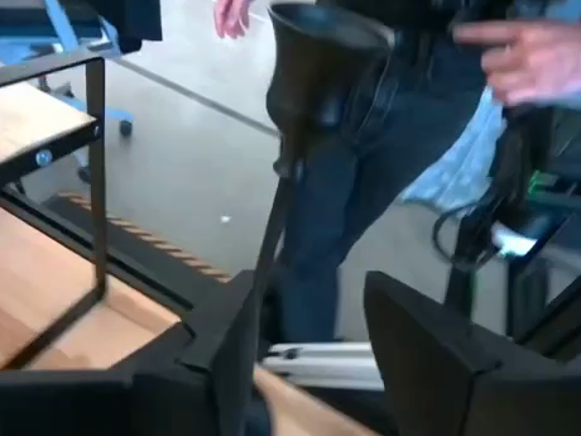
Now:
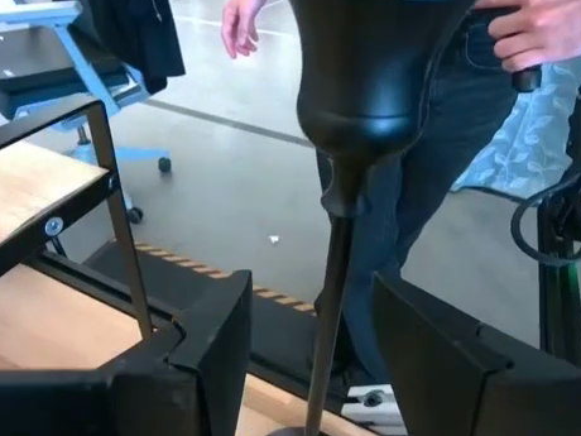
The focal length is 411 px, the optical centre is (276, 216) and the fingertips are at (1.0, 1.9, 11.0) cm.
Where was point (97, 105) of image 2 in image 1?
[99, 60]
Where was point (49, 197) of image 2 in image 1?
[42, 133]
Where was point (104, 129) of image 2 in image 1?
[101, 83]
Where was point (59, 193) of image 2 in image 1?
[51, 131]
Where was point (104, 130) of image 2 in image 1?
[100, 84]
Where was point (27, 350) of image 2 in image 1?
out of view
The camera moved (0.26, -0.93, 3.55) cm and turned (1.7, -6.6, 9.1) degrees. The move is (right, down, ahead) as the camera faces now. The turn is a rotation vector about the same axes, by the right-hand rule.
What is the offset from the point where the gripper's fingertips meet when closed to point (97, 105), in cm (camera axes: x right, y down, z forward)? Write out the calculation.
Same point in image 1: (99, 60)
Lens distortion: small
Without the rotation = (99, 60) rotated by (-1.7, 6.6, -9.1) degrees = (134, 105)
Parallax in x = 134 - 97 = 37 px
Pixels from centre = 134 - 276 = -142 px
Depth = (focal length * move right - pixels from centre * move ahead) / parallax = (411 * 0.26 - (-142) * 3.55) / 37 = (106.86 - (-504.1)) / 37 = 610.96 / 37 = 16.5 cm
Right of the camera = (x - centre x) * depth / focal length = (97 - 276) * 16.5 / 411 = -7.2 cm
Down from the camera = (y - centre y) * depth / focal length = (105 - 216) * 16.5 / 411 = -4.5 cm
From the fingertips = (right, down, depth) - fingertips = (-7.2, -4.5, 16.5) - (1.0, 1.9, 11.0) = (-8.2, -6.4, 5.5) cm
Between the fingers? no
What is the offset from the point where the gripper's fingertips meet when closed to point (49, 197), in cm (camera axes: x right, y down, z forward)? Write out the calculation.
Same point in image 1: (42, 133)
Lens distortion: small
Without the rotation = (42, 133) rotated by (-1.7, 6.6, -9.1) degrees = (93, 182)
Parallax in x = 93 - 49 = 44 px
Pixels from centre = 93 - 276 = -183 px
Depth = (focal length * move right - pixels from centre * move ahead) / parallax = (411 * 0.26 - (-183) * 3.55) / 44 = (106.86 - (-649.65)) / 44 = 756.51 / 44 = 17.2 cm
Right of the camera = (x - centre x) * depth / focal length = (49 - 276) * 17.2 / 411 = -9.5 cm
Down from the camera = (y - centre y) * depth / focal length = (197 - 216) * 17.2 / 411 = -0.8 cm
From the fingertips = (right, down, depth) - fingertips = (-9.5, -0.8, 17.2) - (1.0, 1.9, 11.0) = (-10.5, -2.7, 6.2) cm
Between the fingers? no
